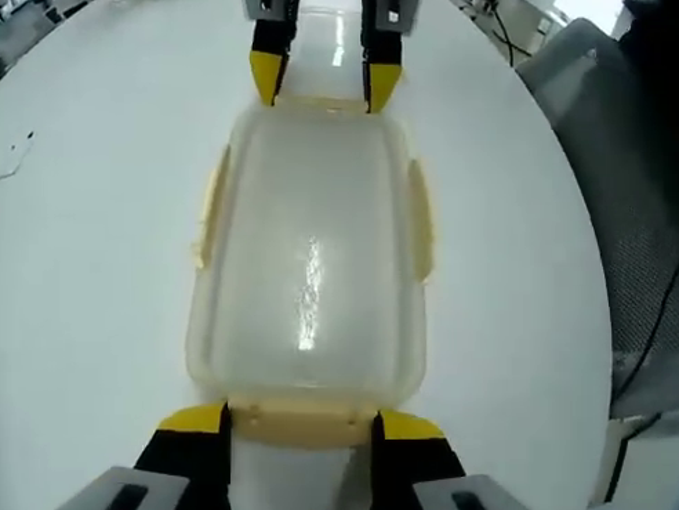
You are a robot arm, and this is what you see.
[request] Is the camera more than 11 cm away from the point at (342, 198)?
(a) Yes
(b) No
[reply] a
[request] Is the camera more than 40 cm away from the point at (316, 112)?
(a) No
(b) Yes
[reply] a
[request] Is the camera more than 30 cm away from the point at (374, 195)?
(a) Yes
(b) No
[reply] b
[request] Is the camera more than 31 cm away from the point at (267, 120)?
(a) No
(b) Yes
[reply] a
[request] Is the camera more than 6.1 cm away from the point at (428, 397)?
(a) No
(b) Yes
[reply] b
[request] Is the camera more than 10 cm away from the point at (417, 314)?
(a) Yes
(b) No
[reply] a
